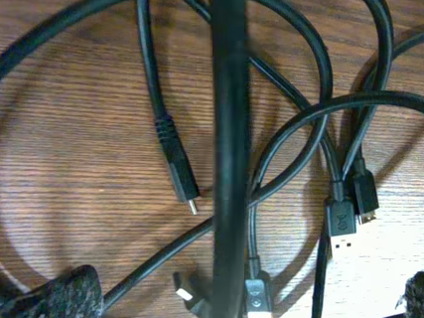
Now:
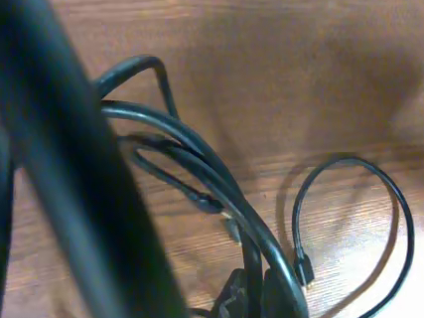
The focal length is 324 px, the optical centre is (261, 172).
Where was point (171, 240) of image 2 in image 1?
[163, 70]
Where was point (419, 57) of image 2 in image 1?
out of view
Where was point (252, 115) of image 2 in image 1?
out of view
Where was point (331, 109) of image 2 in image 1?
out of view
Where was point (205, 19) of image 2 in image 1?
out of view
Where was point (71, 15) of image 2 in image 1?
out of view
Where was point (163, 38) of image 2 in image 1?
out of view
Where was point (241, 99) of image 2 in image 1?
out of view
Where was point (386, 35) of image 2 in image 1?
out of view
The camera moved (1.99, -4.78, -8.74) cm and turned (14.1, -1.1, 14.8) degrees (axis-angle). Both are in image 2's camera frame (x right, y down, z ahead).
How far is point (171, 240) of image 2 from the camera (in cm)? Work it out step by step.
Match in image 1: (163, 70)
Lens distortion: small
Corrected for the turn = (163, 70) rotated by (-14.1, 1.1, -14.8) degrees = (161, 178)
Disparity in y = 178 − 240 = -62 px
Pixels from centre = 178 − 172 = 6 px
Depth = (focal length × move down − pixels from centre × move ahead) / disparity = (324 × (-4.78) − 6 × (-8.74)) / (-62) = (-1548.72 − (-52.44)) / (-62) = -1496.28 / (-62) = 24.1 cm
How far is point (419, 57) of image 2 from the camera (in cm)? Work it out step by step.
Match in image 1: out of view, so can't triangulate
Depth by eye ≈ 32.4 cm
